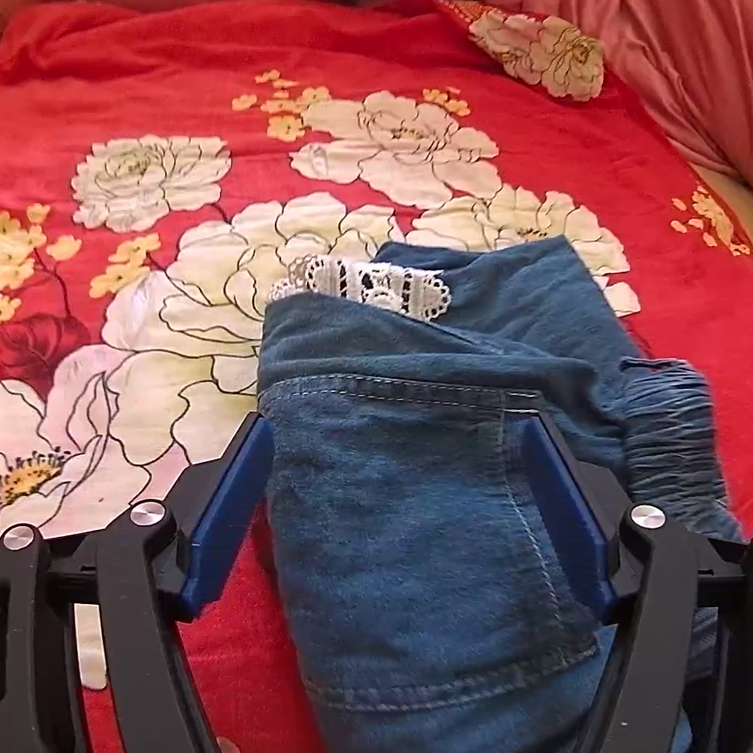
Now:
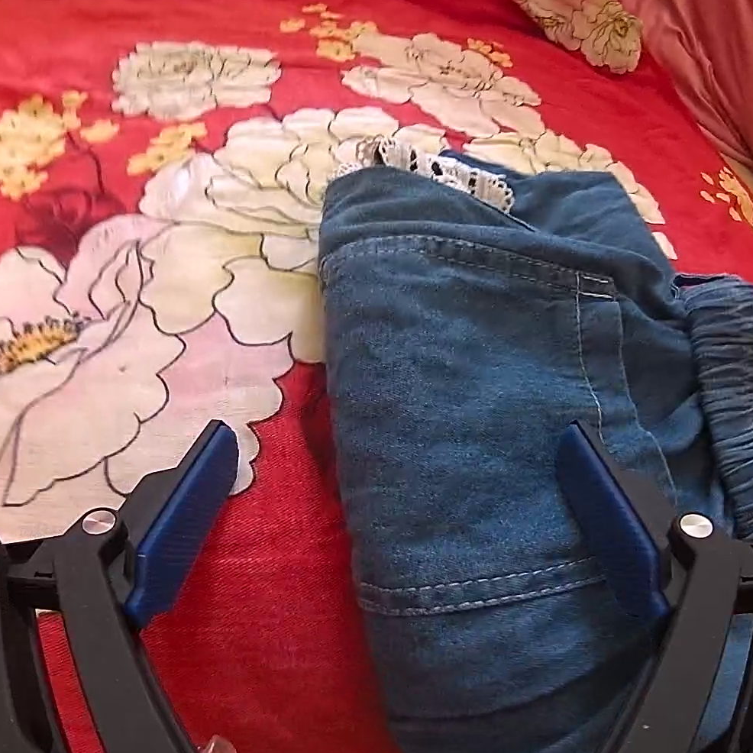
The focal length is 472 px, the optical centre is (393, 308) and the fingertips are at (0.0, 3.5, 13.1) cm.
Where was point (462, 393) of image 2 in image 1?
[376, 527]
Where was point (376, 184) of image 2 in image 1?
[304, 313]
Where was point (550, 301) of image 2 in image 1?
[472, 423]
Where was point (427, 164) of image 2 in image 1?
[357, 279]
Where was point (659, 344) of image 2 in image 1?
[589, 455]
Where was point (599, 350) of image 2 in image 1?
[523, 468]
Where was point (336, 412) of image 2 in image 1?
[274, 542]
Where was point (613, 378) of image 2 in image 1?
[539, 493]
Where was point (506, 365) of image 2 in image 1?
[423, 494]
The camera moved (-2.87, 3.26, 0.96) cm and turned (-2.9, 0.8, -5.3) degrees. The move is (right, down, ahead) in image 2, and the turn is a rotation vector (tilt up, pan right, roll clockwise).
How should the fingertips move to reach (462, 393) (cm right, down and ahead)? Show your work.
Match in image 1: (376, 527)
Lens distortion: large, but it has little effect on this depth
Without the rotation = (376, 527) rotated by (2.9, -0.8, 5.3) degrees = (351, 496)
Disparity in x = 351 - 462 = -111 px
Pixels from centre = 351 - 393 = -42 px
Depth = (focal length · move right - pixels from centre · move ahead) / disparity = (472 · (-2.87) - (-42) · 0.96) / (-111) = (-1354.64 - (-40.32)) / (-111) = -1314.32 / (-111) = 11.8 cm
Right of the camera = (x - centre x) · depth / focal length = (462 - 393) · 11.8 / 472 = 1.7 cm
Down from the camera = (y - centre y) · depth / focal length = (393 - 308) · 11.8 / 472 = 2.1 cm
From the fingertips = (right, down, depth) - fingertips = (1.7, 2.1, 11.8) - (0.0, 3.5, 13.1) = (1.7, -1.4, -1.3) cm
If I closed now, would that point be between the fingertips? maybe
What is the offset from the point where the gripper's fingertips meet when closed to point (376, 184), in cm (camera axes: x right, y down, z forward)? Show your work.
Match in image 1: (304, 313)
Lens distortion: small
Without the rotation = (304, 313) rotated by (2.9, -0.8, 5.3) degrees = (298, 281)
Disparity in y = 281 - 184 = 97 px
Pixels from centre = 281 - 308 = -27 px
Depth = (focal length · move down - pixels from centre · move ahead) / disparity = (472 · 3.26 - (-27) · 0.96) / 97 = (1538.72 - (-25.92)) / 97 = 1564.64 / 97 = 16.1 cm
Right of the camera = (x - centre x) · depth / focal length = (376 - 393) · 16.1 / 472 = -0.6 cm
Down from the camera = (y - centre y) · depth / focal length = (184 - 308) · 16.1 / 472 = -4.2 cm
From the fingertips = (right, down, depth) - fingertips = (-0.6, -4.2, 16.1) - (0.0, 3.5, 13.1) = (-0.6, -7.7, 3.0) cm
If I closed now, would that point be between the fingertips? no
